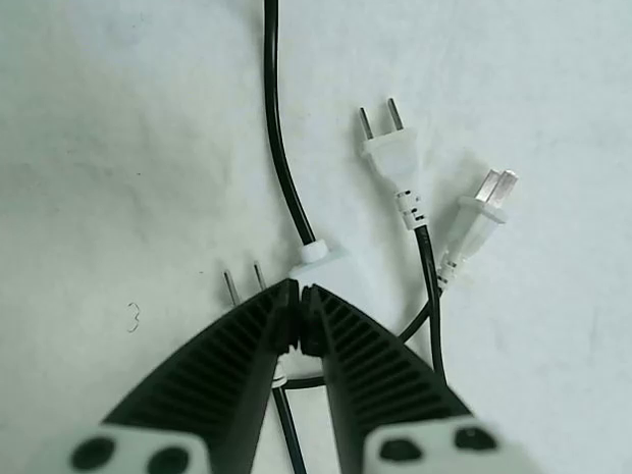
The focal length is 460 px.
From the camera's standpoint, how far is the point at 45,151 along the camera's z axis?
189mm

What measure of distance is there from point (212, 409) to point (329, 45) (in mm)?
154

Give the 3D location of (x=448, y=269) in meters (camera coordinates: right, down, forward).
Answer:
(0.056, 0.014, 0.193)

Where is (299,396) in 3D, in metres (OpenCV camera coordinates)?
(-0.008, 0.072, 0.208)

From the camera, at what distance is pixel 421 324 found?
200 millimetres

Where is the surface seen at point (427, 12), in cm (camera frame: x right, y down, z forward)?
(4.7, -9.3, 19.1)

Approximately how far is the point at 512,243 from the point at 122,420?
0.173 meters

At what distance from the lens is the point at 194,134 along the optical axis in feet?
0.627

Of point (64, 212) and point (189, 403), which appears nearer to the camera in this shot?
point (189, 403)

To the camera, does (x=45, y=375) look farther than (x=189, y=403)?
Yes

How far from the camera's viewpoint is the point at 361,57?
0.192m

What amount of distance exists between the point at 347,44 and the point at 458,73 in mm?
49

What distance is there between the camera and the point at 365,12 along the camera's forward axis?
190 mm

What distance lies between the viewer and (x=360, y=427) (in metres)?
0.082

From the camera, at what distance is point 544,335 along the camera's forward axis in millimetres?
208

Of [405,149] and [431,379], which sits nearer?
[431,379]

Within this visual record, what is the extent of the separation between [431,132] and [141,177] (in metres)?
0.123

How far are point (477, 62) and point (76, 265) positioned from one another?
18.8cm

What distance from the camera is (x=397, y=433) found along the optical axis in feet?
0.251

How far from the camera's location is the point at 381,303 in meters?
0.202

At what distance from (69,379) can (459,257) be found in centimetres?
17.2
